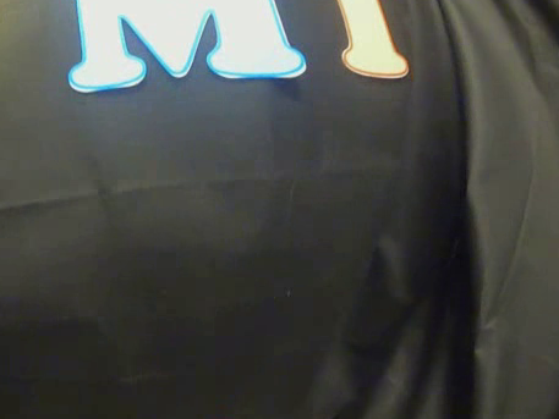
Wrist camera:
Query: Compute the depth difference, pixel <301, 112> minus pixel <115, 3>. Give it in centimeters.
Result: approx. 17.0 cm
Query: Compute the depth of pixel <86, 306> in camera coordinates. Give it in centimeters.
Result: approx. 60.8 cm
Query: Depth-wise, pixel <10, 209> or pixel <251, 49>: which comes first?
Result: pixel <10, 209>
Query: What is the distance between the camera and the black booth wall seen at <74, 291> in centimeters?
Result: approx. 59.2 cm
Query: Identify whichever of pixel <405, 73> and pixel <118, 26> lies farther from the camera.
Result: pixel <405, 73>
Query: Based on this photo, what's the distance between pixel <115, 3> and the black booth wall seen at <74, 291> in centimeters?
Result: approx. 55.8 cm
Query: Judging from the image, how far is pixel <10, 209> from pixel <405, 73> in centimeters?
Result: approx. 80.8 cm
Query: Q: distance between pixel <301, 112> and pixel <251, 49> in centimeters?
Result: approx. 14.7 cm
